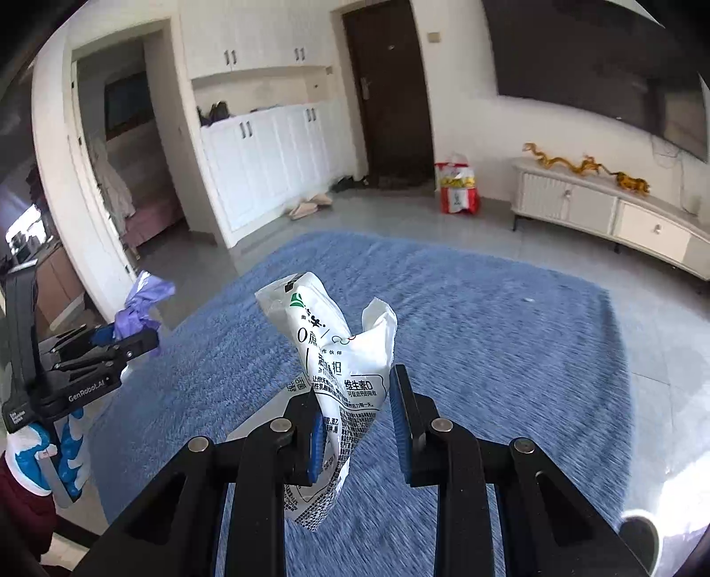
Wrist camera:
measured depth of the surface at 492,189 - 1585 millimetres.
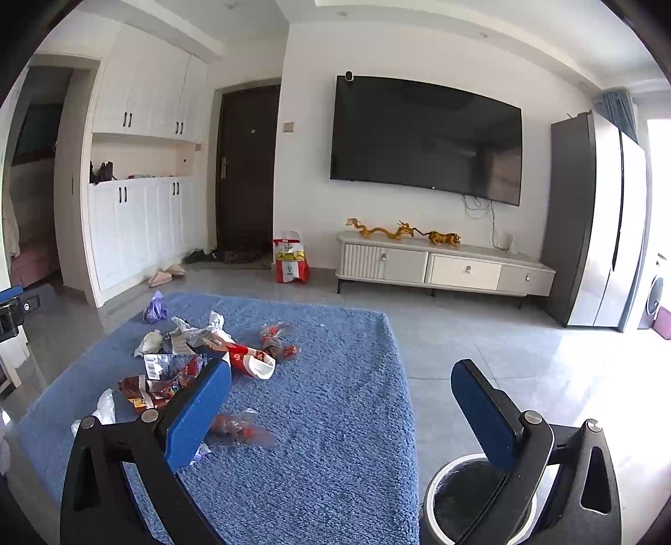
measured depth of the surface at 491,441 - 68 millimetres.
